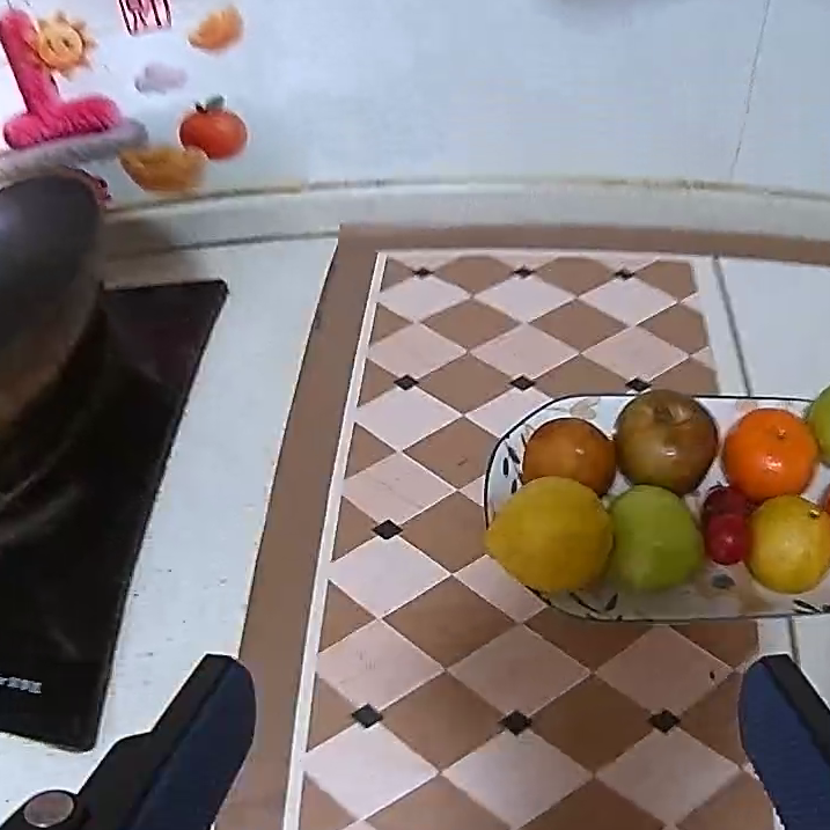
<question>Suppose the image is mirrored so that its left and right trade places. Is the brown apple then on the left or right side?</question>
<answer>left</answer>
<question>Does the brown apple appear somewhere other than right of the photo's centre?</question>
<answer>no</answer>
